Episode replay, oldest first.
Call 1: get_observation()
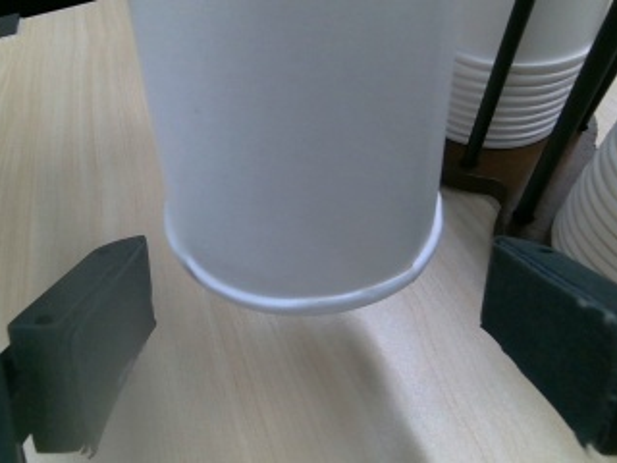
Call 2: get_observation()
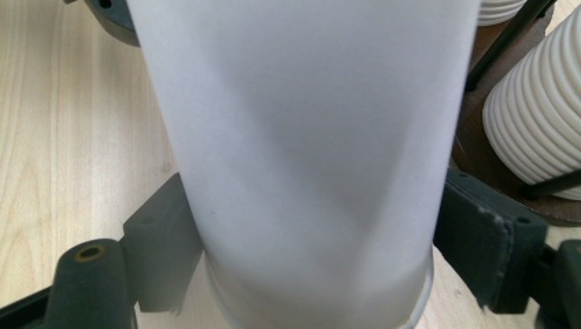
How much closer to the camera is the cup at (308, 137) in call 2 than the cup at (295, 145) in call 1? 0.023 meters
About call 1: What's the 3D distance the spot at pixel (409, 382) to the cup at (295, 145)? 0.116 meters
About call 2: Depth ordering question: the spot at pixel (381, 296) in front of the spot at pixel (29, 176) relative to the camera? yep
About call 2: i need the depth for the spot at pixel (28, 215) 0.160 meters
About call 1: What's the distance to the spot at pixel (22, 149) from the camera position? 0.256 meters
